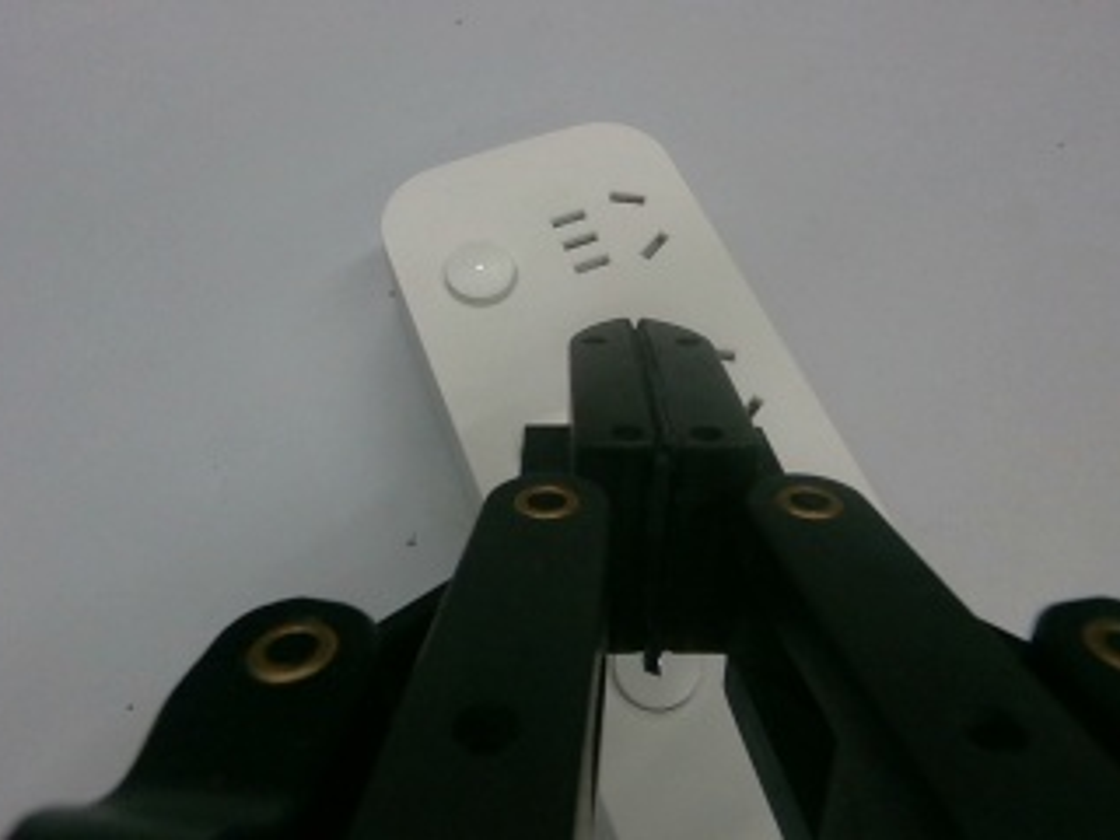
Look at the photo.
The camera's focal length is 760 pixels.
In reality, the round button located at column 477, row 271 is 14 mm wide.
